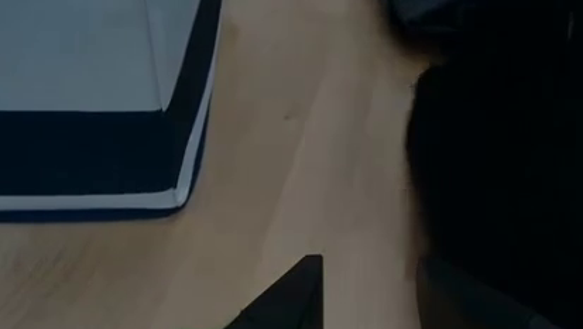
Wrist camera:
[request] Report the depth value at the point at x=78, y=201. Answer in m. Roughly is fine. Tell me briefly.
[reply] Somewhere near 0.28 m.
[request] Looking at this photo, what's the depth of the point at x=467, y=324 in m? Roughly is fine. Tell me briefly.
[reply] About 0.07 m from the camera.
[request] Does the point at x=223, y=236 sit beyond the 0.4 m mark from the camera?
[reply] No.
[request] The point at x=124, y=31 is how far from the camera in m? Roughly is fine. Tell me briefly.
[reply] 0.19 m or so.
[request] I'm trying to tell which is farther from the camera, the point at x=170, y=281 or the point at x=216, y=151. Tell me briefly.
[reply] The point at x=216, y=151, by depth.
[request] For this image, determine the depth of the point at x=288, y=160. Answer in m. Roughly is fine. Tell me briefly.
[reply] 0.33 m.
